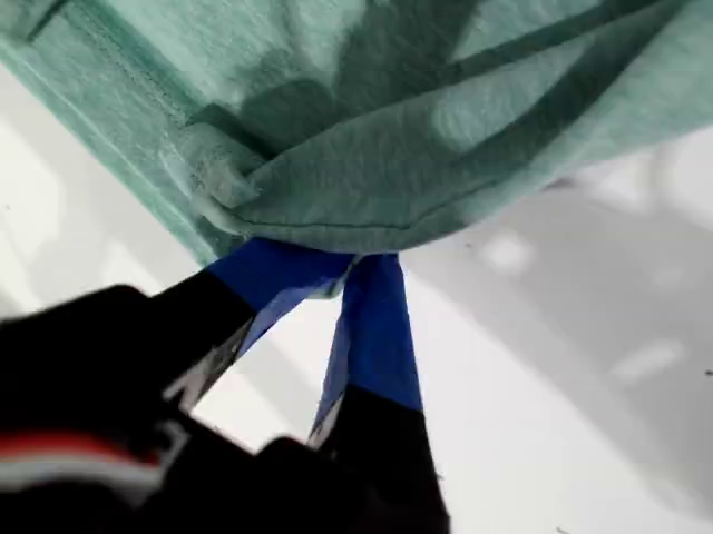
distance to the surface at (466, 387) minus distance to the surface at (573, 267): 40 millimeters
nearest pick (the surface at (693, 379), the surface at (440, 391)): the surface at (693, 379)
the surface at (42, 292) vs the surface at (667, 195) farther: the surface at (42, 292)
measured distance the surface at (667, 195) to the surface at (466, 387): 83 millimeters
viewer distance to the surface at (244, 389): 241 millimeters
